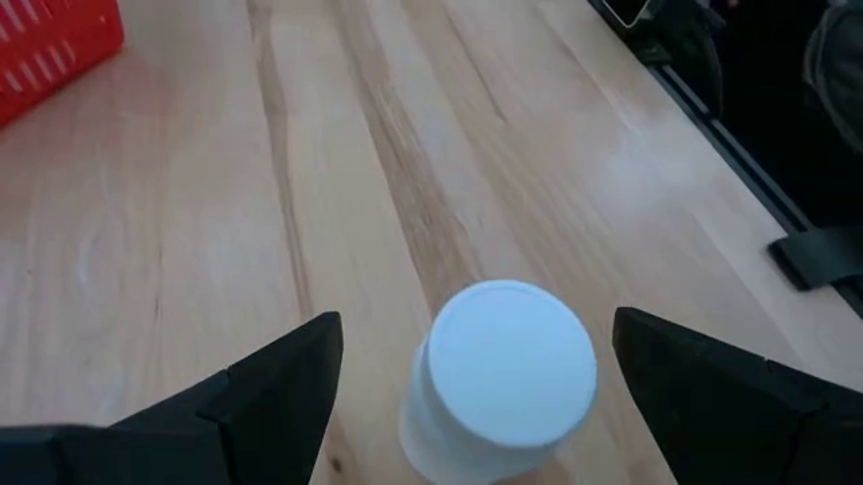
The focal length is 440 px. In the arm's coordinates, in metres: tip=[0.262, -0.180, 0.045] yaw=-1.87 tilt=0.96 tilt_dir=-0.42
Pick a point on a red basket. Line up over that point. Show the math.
Red basket: pixel (61, 34)
Spot straight below the gripper: (475, 323)
Error right in the picture ≈ -0.172 m
Error up in the picture ≈ 0.138 m
Picture right, in the arm's axes = (cos(yaw), sin(yaw)) = (cos(-1.87), sin(-1.87)) = (-0.295, -0.956)
Picture up, in the arm's axes = (-sin(yaw), cos(yaw)) = (0.956, -0.295)
Move = error right * picture right + error up * picture up = -0.172 * (-0.295, -0.956) + 0.138 * (0.956, -0.295) = (0.183, 0.124) m
New position = tip + move = (0.262, -0.180) + (0.183, 0.124) = (0.445, -0.056) m
Distance to move = sqrt(0.183^2 + 0.124^2) = 0.221 m
Already lined up (within 0.02 m)? 0.221 >= 0.02, so no
